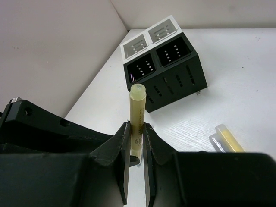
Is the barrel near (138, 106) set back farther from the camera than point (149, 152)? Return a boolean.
true

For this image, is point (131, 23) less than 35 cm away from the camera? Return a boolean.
false

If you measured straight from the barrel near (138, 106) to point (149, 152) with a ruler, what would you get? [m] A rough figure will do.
~0.05 m

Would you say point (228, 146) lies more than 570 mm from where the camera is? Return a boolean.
false

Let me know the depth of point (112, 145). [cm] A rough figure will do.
~9 cm

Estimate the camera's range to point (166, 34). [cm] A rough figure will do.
~53 cm

